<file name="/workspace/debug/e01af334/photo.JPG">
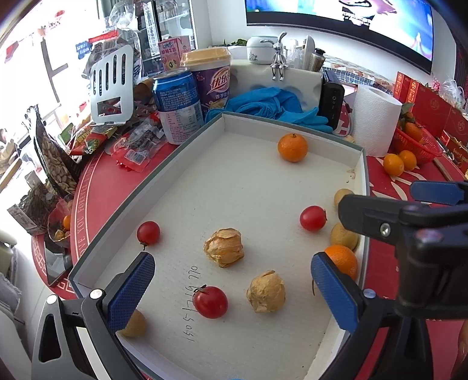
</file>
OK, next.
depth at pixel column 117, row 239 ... 15.0 centimeters
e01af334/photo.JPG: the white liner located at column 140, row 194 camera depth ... 16.9 centimeters
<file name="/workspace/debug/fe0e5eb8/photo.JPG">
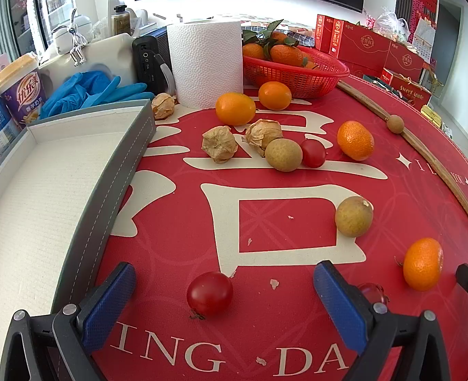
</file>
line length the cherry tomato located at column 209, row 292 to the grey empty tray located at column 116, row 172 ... 9.6 centimeters
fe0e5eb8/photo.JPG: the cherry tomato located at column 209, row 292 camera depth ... 8.6 centimeters
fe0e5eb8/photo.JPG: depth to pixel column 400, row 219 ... 13.2 centimeters
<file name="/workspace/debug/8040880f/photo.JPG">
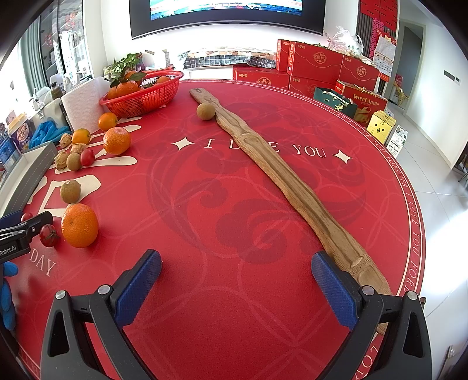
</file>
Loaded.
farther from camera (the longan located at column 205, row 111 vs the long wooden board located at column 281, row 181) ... the longan
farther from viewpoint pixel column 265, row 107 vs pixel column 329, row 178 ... pixel column 265, row 107
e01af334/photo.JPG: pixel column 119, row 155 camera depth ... 23.7 centimeters
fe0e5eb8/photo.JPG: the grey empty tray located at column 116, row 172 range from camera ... 12.3 centimeters
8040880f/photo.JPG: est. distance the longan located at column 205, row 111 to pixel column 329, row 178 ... 17.2 centimeters
